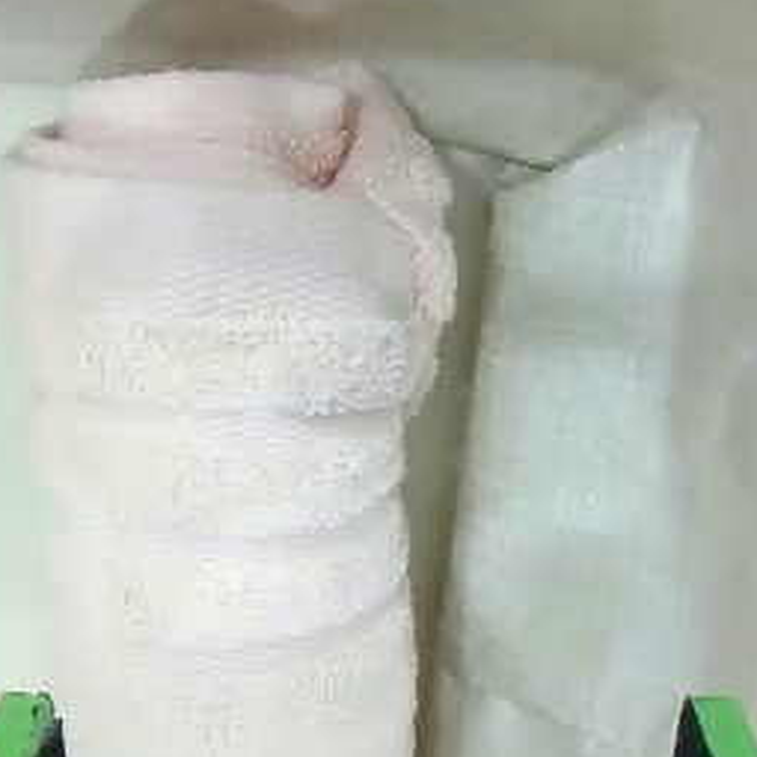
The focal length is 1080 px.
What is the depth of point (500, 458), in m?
0.237
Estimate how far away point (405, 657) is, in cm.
19.0
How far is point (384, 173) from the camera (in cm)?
16.6
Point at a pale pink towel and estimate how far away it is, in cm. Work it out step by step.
Location: (230, 621)
Endpoints: (53, 595), (408, 568)
Span in pixels = sqrt((408 - 53)^2 + (595 - 568)^2) = 356 px
Actual span: about 6.0 cm
Depth = focal length * actual span / span in pixels = 1080 * 6.0 / 356 = 18.2 cm
